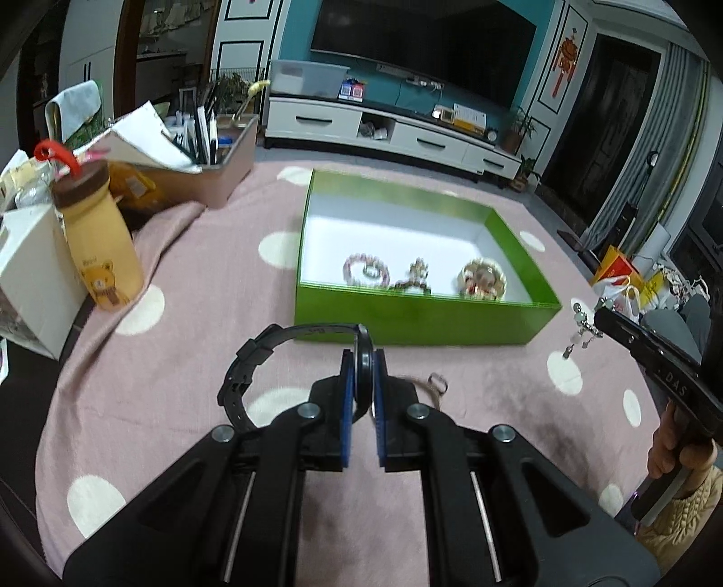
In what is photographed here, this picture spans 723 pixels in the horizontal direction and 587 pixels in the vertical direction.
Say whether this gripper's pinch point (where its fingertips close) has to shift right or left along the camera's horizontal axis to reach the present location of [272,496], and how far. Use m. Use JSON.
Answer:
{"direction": "left", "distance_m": 0.018}

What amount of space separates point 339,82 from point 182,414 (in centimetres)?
183.0

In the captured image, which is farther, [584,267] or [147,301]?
[584,267]

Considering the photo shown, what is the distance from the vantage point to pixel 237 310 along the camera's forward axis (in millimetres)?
242

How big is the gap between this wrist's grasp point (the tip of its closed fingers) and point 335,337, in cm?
11.2

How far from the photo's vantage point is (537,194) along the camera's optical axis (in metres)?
2.482

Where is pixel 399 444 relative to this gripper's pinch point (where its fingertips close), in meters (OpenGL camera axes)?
(0.010, -0.007, 0.066)

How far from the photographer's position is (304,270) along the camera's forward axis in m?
0.296

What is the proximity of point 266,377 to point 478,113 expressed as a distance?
2.463 m

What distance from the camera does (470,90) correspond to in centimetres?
166.3

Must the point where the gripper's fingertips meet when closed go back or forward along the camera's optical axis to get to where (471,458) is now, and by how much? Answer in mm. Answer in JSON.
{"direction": "back", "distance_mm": 70}

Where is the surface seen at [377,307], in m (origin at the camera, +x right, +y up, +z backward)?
(0.012, -0.016, -0.210)

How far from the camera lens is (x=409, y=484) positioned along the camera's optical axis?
167 mm

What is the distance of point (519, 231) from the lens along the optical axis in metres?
0.530

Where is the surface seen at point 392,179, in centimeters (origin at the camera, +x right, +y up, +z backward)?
(6.1, 21.1, -51.8)

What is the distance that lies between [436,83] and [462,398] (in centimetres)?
222.0

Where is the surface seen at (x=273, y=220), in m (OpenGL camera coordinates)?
(-0.118, 0.088, -0.351)

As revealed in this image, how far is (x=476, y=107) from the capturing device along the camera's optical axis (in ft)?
5.954

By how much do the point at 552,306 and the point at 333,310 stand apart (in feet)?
0.732

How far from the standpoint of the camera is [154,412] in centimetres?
15.4

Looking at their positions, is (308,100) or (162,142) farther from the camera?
(308,100)

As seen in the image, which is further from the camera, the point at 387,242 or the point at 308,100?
the point at 308,100

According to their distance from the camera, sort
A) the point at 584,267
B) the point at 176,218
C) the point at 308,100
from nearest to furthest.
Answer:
1. the point at 176,218
2. the point at 308,100
3. the point at 584,267

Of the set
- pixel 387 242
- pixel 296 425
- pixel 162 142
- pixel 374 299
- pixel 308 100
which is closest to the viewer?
pixel 296 425

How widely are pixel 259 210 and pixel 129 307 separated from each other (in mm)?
221

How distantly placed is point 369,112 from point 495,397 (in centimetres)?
179.9

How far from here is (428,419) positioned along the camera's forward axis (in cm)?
7.0
